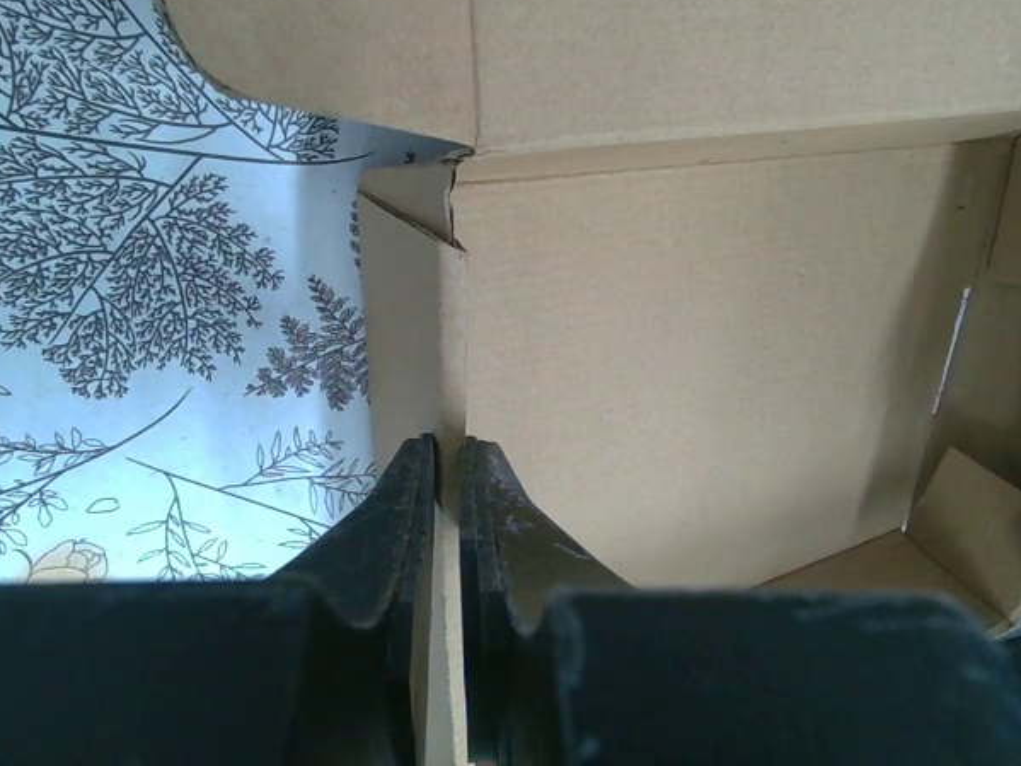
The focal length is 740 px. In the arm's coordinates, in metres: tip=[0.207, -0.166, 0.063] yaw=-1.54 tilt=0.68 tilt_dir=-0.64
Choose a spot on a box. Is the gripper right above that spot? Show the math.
Box: at (778, 280)
Spot straight below the gripper: (389, 393)
Offset right in the picture ≈ 0.143 m
Offset up in the picture ≈ 0.011 m
Picture right, in the arm's axes = (cos(yaw), sin(yaw)) = (cos(-1.54), sin(-1.54)) = (0.031, -1.000)
Picture up, in the arm's axes = (-sin(yaw), cos(yaw)) = (1.000, 0.031)
Move = offset right × picture right + offset up × picture up = 0.143 × (0.031, -1.000) + 0.011 × (1.000, 0.031) = (0.015, -0.143) m
Target = tip + move = (0.207, -0.166) + (0.015, -0.143) = (0.222, -0.309) m
Length of the move = √(0.015² + (-0.143)²) = 0.144 m
Lined up (within 0.02 m)? 0.144 ≥ 0.02, so no
